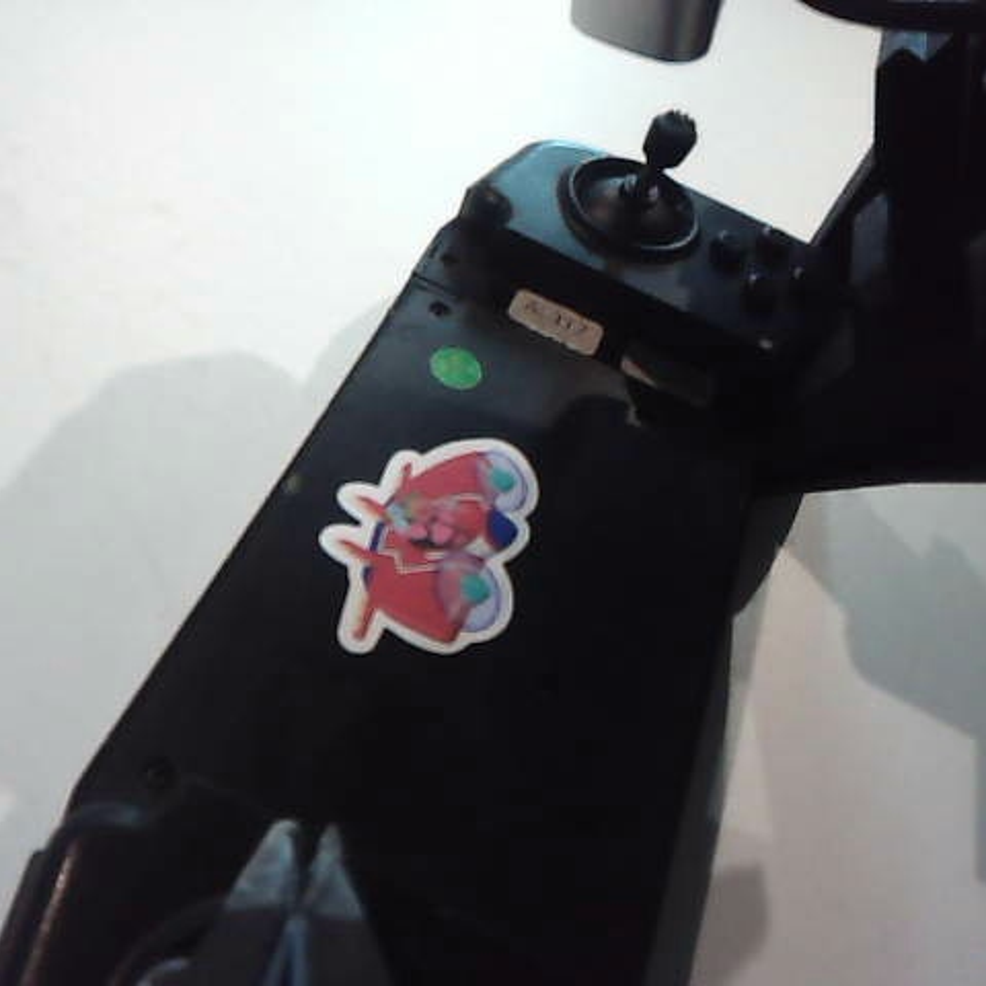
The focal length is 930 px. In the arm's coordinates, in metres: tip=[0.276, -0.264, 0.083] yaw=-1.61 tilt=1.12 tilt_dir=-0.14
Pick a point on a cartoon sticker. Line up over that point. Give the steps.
Cartoon sticker: at (434, 539)
Spot straight below the gripper: (245, 959)
Offset right in the picture ≈ 0.023 m
Offset up in the picture ≈ 0.061 m
Picture right, in the arm's axes = (cos(yaw), sin(yaw)) = (cos(-1.61), sin(-1.61)) = (-0.039, -0.999)
Picture up, in the arm's axes = (-sin(yaw), cos(yaw)) = (0.999, -0.039)
Move = offset right · picture right + offset up · picture up = 0.023 · (-0.039, -0.999) + 0.061 · (0.999, -0.039) = (0.060, -0.025) m
Target = tip + move = (0.276, -0.264) + (0.060, -0.025) = (0.336, -0.289) m
Length of the move = √(0.060² + (-0.025)²) = 0.065 m
Lined up before the move (within 0.02 m)? 0.065 ≥ 0.02, so no
